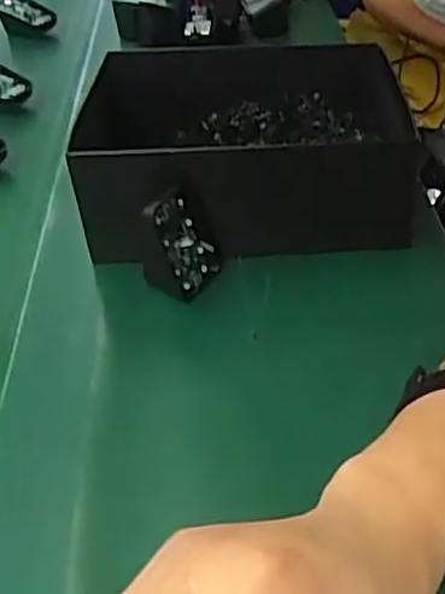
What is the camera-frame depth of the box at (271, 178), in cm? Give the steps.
Edges: (65, 158), (420, 143)
Actual size across the line of sight ≈ 27.9 cm
Size in the image = √((420 − 65)² + (158 − 143)²) = 355 px
Focal length ≈ 730 px
Depth = focal length × actual size / size in the image = 730 × 27.9 / 355 = 57.4 cm
